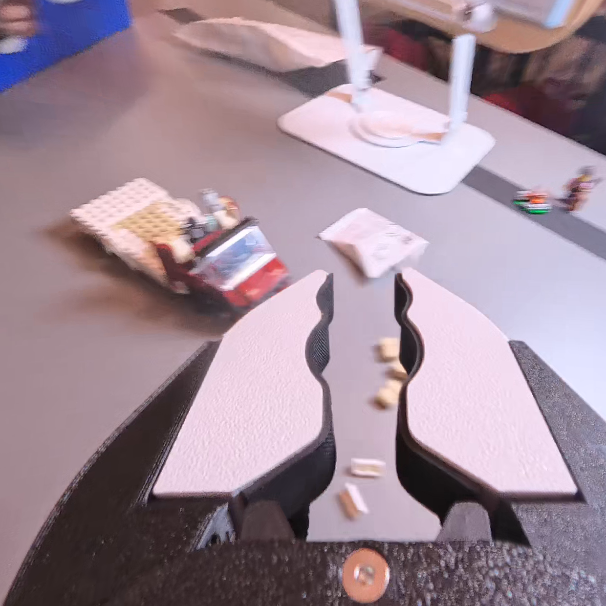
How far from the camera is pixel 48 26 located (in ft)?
1.791

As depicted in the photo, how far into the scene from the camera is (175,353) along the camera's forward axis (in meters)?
0.291

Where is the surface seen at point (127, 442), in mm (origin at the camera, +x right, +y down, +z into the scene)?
(-30, 25, 77)

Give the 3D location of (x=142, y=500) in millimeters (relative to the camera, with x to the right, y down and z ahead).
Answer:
(-24, 31, 67)

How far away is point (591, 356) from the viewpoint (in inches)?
10.67

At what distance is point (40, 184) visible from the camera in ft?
1.349

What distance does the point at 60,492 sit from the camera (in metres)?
0.239

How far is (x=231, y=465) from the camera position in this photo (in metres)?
0.070

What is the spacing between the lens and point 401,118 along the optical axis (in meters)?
0.472

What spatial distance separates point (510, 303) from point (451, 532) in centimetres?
29.5

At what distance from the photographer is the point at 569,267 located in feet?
1.077

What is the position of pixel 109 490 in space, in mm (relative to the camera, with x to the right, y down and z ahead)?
(-30, 30, 69)

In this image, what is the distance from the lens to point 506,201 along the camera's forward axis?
1.273 feet

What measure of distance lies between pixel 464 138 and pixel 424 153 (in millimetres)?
68
